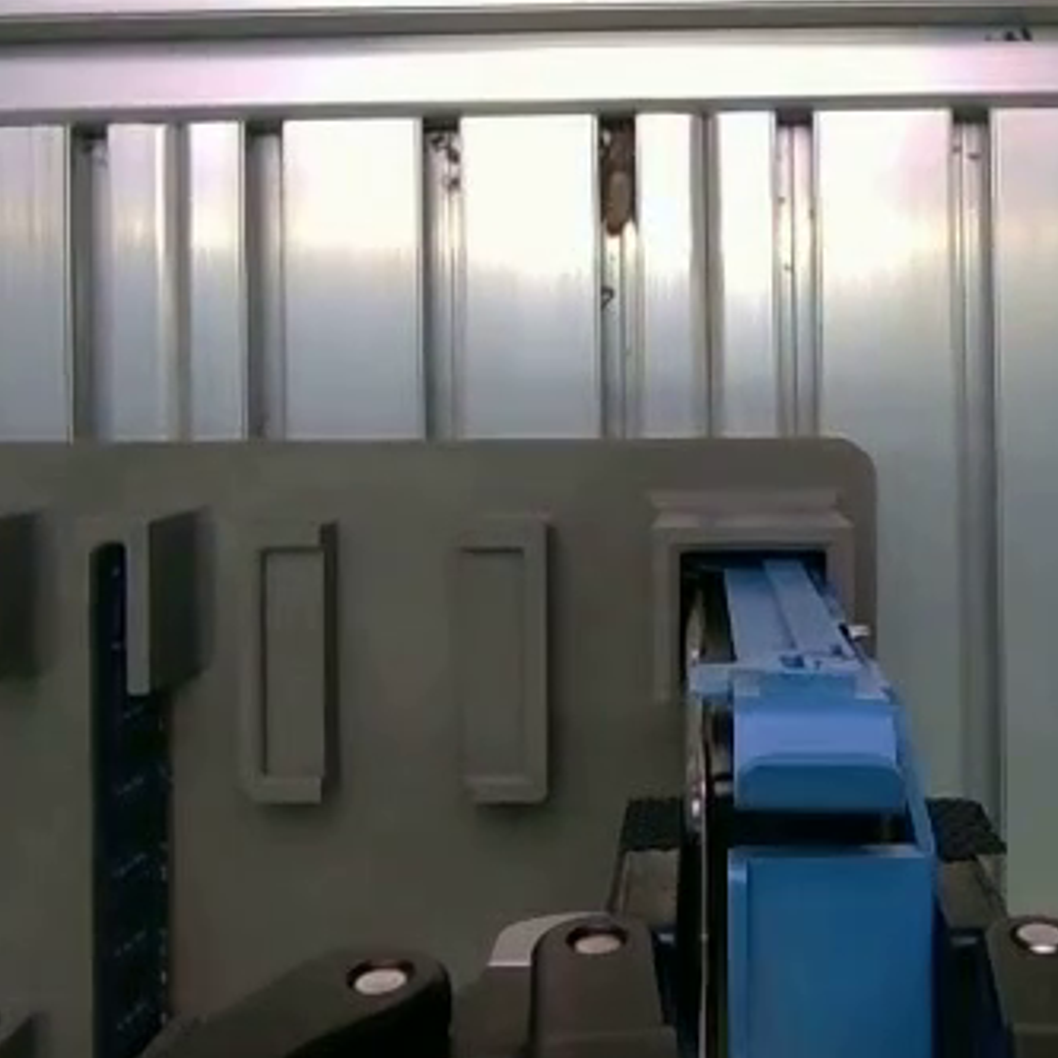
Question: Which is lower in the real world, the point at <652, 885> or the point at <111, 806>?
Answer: the point at <111, 806>

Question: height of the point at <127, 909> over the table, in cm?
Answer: 2.5 cm

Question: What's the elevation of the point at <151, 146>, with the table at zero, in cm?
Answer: 0.0 cm

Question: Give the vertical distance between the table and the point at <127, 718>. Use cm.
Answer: 2.6 cm

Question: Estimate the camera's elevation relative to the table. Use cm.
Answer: 28.6 cm

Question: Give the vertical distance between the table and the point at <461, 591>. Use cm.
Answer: 1.7 cm

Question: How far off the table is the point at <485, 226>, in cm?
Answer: 0.0 cm

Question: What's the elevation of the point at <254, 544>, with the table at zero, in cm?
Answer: 1.9 cm

